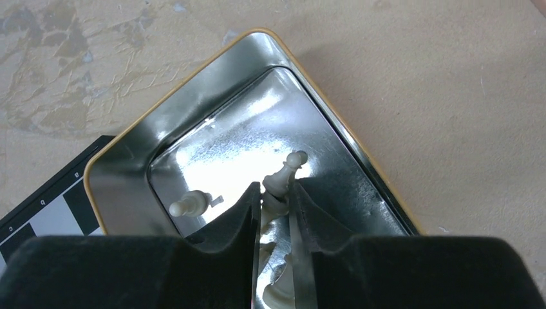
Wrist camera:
Query: distance gripper fingertips→the metal tray seen at (247, 112)? Tell me briefly.
Result: It measures 5 centimeters.
